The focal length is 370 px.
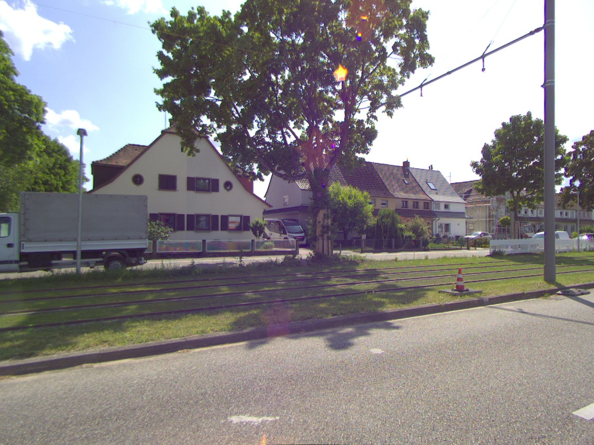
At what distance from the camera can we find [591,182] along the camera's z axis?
32528 millimetres

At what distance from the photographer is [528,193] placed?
26552mm

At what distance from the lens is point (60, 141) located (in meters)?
41.2

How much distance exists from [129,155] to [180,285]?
868 inches

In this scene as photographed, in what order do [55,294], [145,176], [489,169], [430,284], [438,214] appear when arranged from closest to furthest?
[55,294]
[430,284]
[489,169]
[145,176]
[438,214]

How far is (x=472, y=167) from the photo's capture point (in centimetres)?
2666

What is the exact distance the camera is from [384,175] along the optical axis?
153 feet

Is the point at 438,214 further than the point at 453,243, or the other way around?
the point at 438,214

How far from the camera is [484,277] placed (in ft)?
37.1

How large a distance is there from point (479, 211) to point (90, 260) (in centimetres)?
5288

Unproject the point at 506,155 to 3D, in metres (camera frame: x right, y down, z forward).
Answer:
(14.37, -4.39, 24.52)

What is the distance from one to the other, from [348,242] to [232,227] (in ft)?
40.1

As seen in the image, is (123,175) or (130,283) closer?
(130,283)

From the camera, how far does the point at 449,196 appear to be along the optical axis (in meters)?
48.7

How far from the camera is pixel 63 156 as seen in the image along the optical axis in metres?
40.5

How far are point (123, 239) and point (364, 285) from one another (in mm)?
8806

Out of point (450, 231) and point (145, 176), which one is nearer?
point (145, 176)

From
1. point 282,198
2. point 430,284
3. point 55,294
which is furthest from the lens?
point 282,198

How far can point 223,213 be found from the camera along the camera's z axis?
29.5 meters

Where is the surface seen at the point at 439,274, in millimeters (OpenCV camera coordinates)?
(4960, 1740, 12453)

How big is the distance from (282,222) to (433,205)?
22769mm

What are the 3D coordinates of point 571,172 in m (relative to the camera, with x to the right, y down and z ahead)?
(27.56, -4.77, 35.55)

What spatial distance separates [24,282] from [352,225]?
27.6 metres
